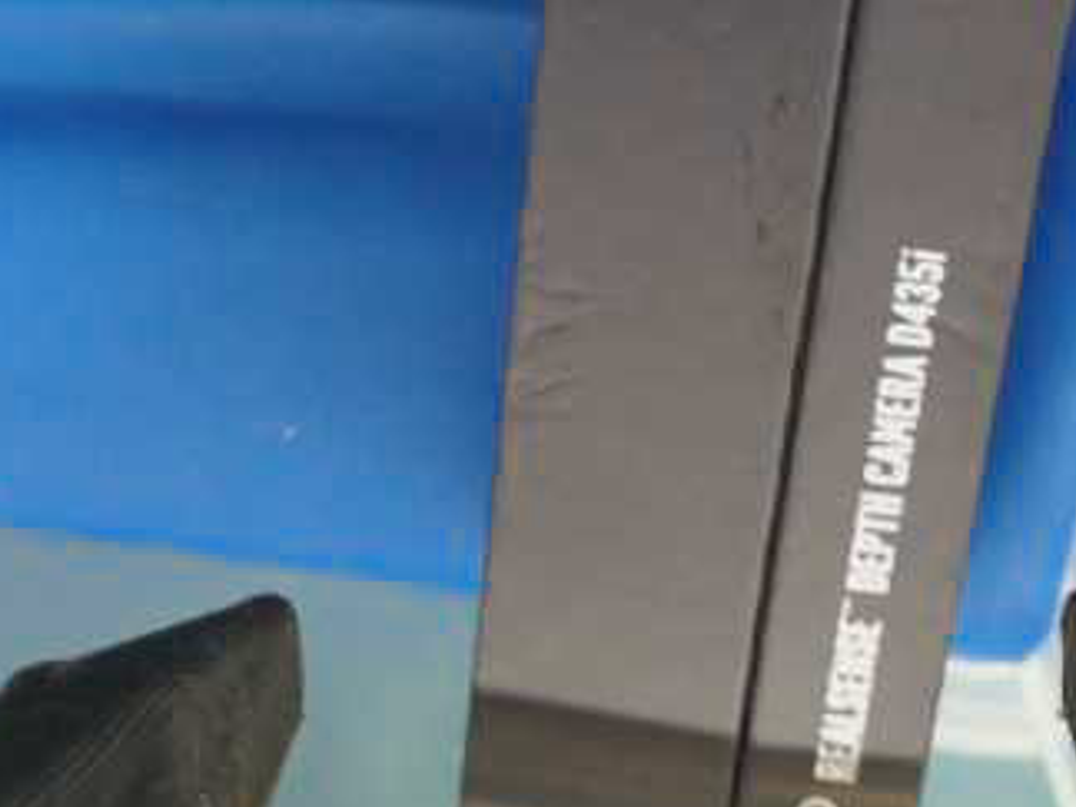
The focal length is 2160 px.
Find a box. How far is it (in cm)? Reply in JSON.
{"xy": [772, 330], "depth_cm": 22.3}
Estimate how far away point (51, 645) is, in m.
0.338
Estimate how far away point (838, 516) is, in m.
0.230
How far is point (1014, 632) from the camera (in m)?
0.334
